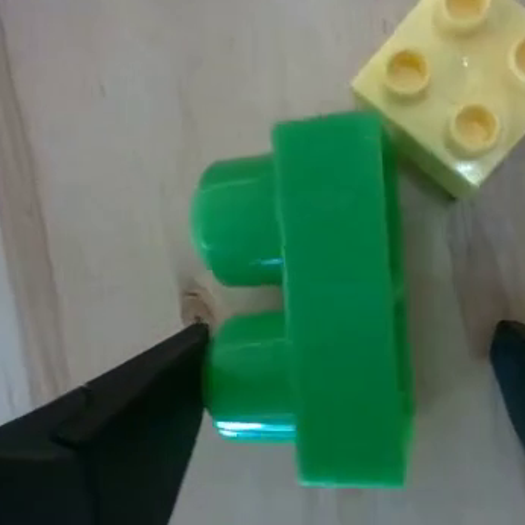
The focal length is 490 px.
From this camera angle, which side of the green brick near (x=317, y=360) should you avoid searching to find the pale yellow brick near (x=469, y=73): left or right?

Left

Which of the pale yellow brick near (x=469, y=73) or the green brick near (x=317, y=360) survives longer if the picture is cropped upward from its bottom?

The pale yellow brick

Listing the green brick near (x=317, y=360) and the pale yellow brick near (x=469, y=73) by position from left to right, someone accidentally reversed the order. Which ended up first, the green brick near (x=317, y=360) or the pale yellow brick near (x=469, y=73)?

The pale yellow brick

